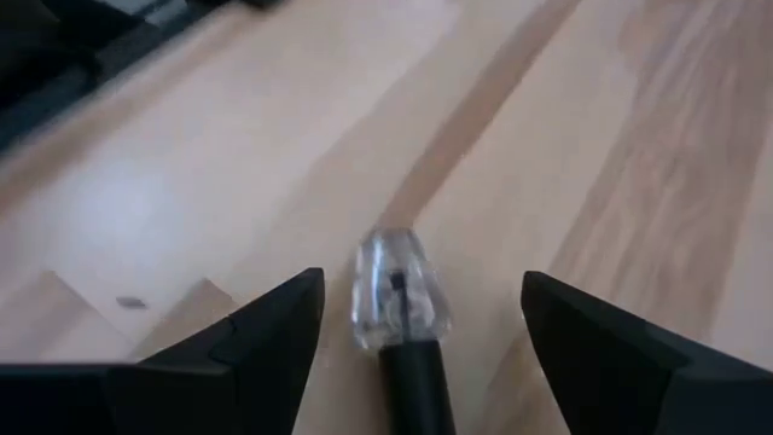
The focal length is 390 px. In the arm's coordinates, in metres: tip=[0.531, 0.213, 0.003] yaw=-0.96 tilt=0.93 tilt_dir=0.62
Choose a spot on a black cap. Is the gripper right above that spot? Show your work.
Black cap: at (416, 384)
Where the gripper would land: (423, 294)
Gap right in the image ≈ -0.003 m
Gap up in the image ≈ -0.026 m
Image right, in the arm's axes = (cos(yaw), sin(yaw)) = (cos(-0.96), sin(-0.96)) = (0.574, -0.819)
Image up, in the arm's axes = (-sin(yaw), cos(yaw)) = (0.819, 0.574)
Move = gap right × image right + gap up × image up = -0.003 × (0.574, -0.819) + (-0.026) × (0.819, 0.574) = (-0.023, -0.012) m
Target = tip + move = (0.531, 0.213) + (-0.023, -0.012) = (0.508, 0.201) m
Distance to move = √((-0.023)² + (-0.012)²) = 0.026 m
Lined up (within 0.02 m)? 0.026 ≥ 0.02, so no
